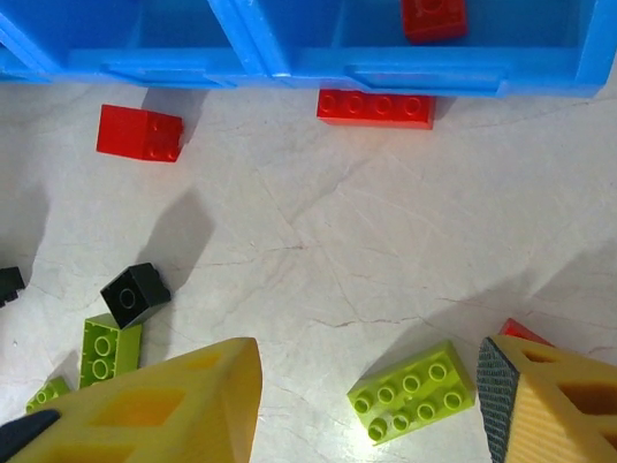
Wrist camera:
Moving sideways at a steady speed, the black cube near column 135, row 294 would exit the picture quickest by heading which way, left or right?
Left.
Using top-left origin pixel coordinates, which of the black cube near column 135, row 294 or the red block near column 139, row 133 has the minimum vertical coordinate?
The red block.
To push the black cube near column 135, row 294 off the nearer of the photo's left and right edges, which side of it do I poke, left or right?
Right.
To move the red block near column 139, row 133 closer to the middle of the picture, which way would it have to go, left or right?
Right.
